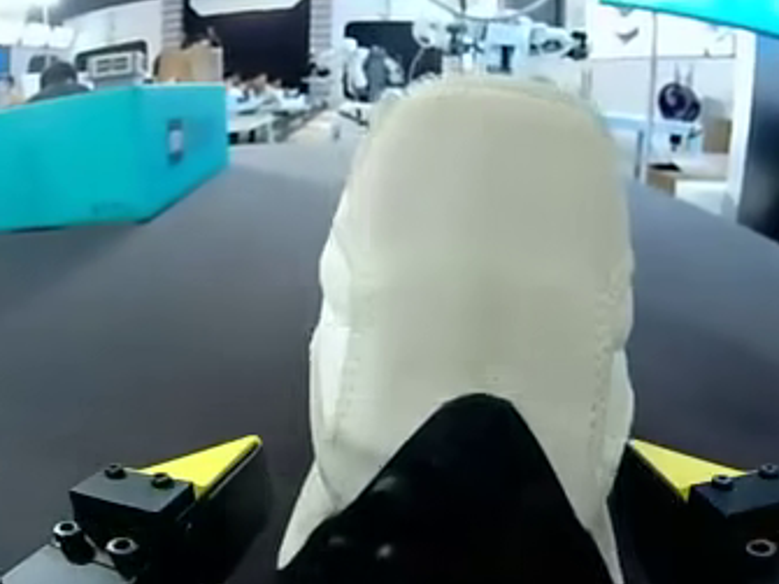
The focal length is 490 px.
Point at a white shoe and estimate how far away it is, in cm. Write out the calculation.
Location: (477, 266)
Opposite edges: (322, 317), (626, 336)
Size in pixels = sqrt((626 - 322)**2 + (336 - 317)**2) = 305 px
True size ~ 5.0 cm
Distance from the camera = focal length * true size / size in pixels = 490 * 5.0 / 305 = 8.0 cm
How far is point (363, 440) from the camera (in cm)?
7.5
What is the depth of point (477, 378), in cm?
7.3
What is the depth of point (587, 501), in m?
0.065
